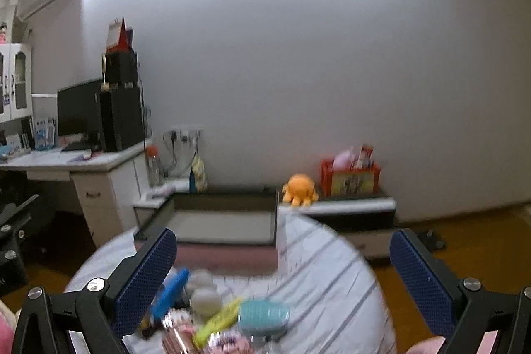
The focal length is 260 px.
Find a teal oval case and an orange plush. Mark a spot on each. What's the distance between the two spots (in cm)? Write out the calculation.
Teal oval case: pixel (264, 318), depth ≈ 27.3 cm
Orange plush: pixel (299, 191), depth ≈ 129.7 cm
Offset in the image plane ≈ 11.9 cm
Depth offset = 129.7 − 27.3 = 102.4 cm
Total distance = √(offset in the image plane² + depth offset²) = √(11.9² + 102.4²) = 103.1 cm
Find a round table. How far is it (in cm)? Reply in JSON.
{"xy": [341, 293], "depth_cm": 33.9}
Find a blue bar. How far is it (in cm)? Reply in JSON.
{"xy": [169, 293], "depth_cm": 30.1}
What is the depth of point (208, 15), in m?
1.320
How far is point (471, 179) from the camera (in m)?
1.595
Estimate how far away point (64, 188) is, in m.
1.698
